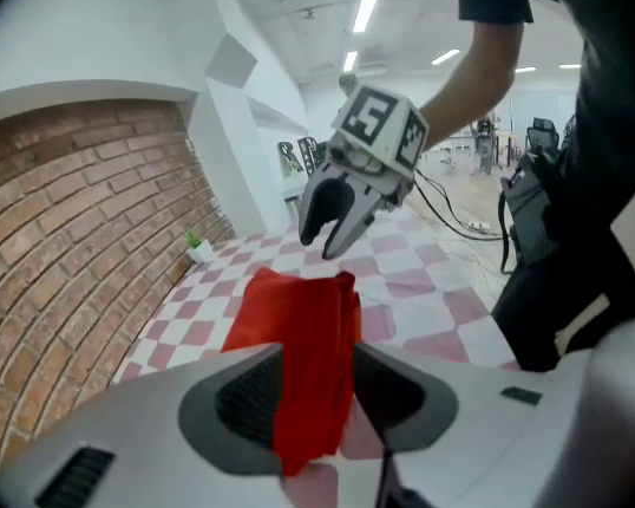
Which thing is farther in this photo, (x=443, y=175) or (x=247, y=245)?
(x=443, y=175)

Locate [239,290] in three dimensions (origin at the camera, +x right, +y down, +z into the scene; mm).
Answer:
(-195, 89, 418)

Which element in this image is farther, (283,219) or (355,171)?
(283,219)

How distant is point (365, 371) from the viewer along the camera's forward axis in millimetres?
78

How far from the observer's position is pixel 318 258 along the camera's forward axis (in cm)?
44.0

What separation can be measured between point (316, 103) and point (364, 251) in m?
6.214

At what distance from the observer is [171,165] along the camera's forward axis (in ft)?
1.868

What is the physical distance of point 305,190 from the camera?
0.777 feet

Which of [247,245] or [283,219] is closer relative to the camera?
[247,245]

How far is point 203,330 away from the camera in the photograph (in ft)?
1.085

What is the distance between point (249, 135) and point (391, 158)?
1.045 m

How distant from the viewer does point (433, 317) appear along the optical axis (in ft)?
0.760

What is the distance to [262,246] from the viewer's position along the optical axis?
22.88 inches

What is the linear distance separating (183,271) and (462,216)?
2559mm

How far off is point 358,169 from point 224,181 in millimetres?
834

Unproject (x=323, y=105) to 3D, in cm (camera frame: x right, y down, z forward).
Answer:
(19.6, -455.8, 458.5)

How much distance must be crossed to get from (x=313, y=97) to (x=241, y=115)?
544.7cm

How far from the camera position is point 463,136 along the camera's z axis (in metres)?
2.931

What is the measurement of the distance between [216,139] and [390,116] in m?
0.866

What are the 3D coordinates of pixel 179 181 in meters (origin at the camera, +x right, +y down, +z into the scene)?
(-0.575, -0.307, 0.612)

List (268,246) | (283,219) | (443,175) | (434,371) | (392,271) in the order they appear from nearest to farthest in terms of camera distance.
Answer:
1. (434,371)
2. (392,271)
3. (268,246)
4. (283,219)
5. (443,175)

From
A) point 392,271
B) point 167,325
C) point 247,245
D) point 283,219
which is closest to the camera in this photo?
point 392,271

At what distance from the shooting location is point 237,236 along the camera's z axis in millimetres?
975
